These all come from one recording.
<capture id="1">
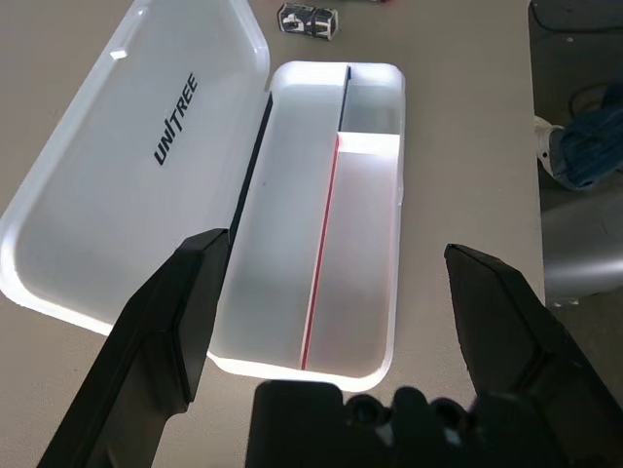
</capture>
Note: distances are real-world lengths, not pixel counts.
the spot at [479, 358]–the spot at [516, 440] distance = 1.5 inches
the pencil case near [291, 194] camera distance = 8.9 inches
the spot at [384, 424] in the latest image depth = 2.5 inches
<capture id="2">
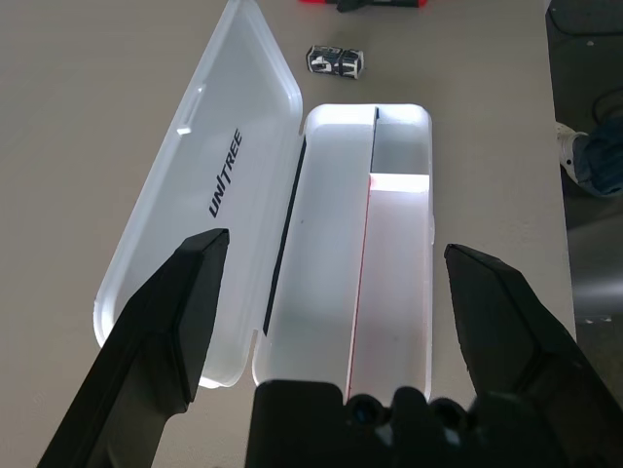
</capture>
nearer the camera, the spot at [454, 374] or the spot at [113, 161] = The spot at [454, 374]
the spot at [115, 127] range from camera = 13.5 inches
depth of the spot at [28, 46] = 18.3 inches
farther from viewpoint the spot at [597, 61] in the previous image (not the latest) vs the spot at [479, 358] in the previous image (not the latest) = The spot at [597, 61] in the previous image (not the latest)
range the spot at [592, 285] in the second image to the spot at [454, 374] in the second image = 12.3 inches
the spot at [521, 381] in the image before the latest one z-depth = 3.1 inches
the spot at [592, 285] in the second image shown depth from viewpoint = 15.6 inches
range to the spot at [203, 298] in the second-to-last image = 3.8 inches
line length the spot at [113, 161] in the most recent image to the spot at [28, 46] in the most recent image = 11.3 inches
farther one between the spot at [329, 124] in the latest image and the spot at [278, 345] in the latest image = The spot at [329, 124] in the latest image
